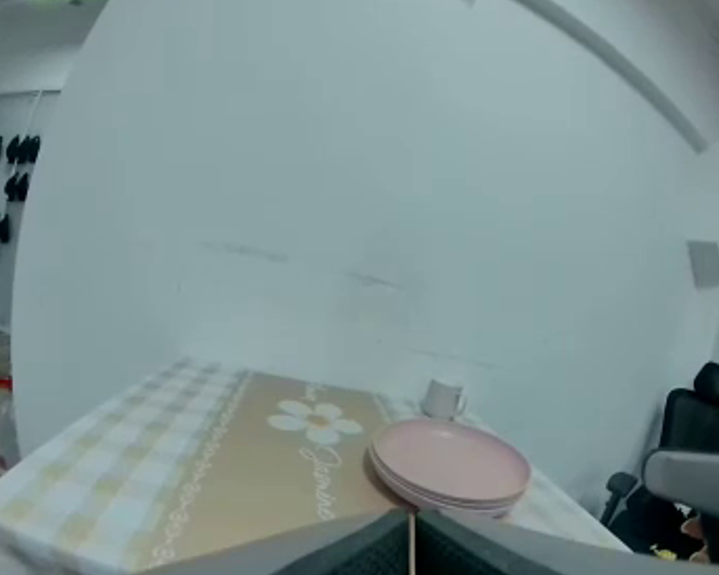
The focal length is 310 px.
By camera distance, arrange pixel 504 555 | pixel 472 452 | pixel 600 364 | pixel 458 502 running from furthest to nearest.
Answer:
pixel 600 364 → pixel 472 452 → pixel 458 502 → pixel 504 555

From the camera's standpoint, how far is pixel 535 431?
874 millimetres

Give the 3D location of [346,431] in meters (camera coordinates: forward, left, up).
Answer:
(0.542, 0.028, -0.262)

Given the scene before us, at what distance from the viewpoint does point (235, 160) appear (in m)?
0.767

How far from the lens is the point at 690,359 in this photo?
99.7cm

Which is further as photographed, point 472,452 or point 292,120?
point 292,120

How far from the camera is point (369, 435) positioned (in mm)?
542

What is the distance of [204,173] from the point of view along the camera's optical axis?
2.487ft

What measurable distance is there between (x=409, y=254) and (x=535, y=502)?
0.628 metres

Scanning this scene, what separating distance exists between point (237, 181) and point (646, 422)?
1.755m

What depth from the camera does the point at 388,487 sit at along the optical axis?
1.245 ft

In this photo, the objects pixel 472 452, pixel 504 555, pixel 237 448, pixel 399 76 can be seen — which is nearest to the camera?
pixel 504 555

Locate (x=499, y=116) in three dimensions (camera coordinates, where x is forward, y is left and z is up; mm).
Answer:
(853, -390, 519)

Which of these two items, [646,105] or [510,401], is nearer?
[510,401]

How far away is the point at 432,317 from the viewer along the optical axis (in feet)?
2.715

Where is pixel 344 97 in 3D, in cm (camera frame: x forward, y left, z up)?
(79.7, 4.7, 49.2)

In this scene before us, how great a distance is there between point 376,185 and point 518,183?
420 mm

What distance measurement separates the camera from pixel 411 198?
32.26 inches

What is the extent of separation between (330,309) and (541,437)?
825 millimetres

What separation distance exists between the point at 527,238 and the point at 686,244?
92.1cm

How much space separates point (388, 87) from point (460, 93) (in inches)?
7.99

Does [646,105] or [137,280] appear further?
[646,105]

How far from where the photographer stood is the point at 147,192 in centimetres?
74.0
